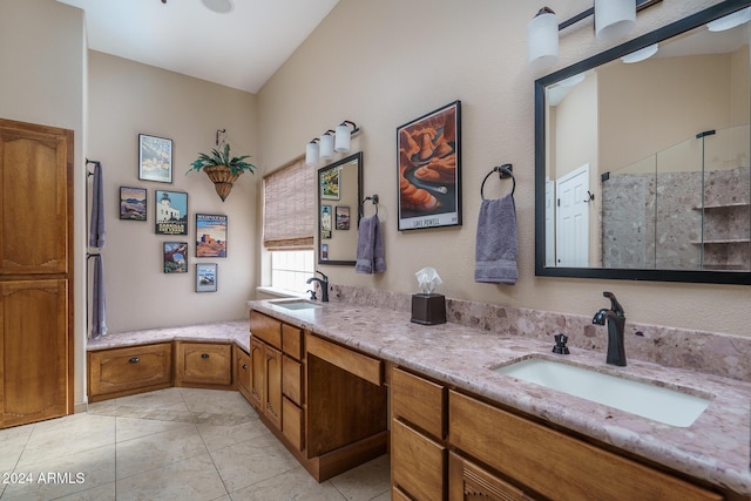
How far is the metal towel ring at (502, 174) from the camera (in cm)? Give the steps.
Edge pixels: (510, 163), (511, 196)
Real size ≈ 14.9 cm
Size in pixels = sqrt((511 - 510)^2 + (196 - 163)^2) = 33 px
Focal length ≈ 360 px
Distance = focal length * real size / size in pixels = 360 * 14.9 / 33 = 162.5 cm
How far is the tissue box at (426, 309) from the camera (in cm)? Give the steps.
Edge pixels: (410, 310), (446, 310)
Real size ≈ 18.3 cm
Size in pixels = 446 - 410 = 36 px
Distance = focal length * real size / size in pixels = 360 * 18.3 / 36 = 183.0 cm
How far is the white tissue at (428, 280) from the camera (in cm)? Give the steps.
Edge pixels: (416, 280), (442, 280)
Real size ≈ 13.5 cm
Size in pixels = 442 - 416 = 26 px
Distance = focal length * real size / size in pixels = 360 * 13.5 / 26 = 186.9 cm
